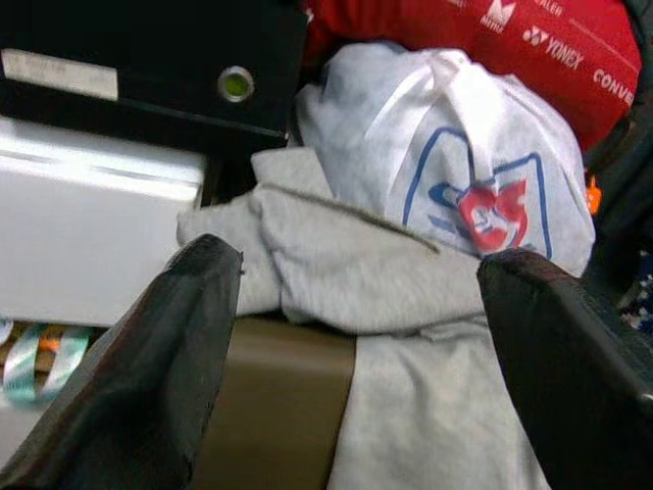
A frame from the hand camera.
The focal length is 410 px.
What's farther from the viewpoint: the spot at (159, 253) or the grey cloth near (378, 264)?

The spot at (159, 253).

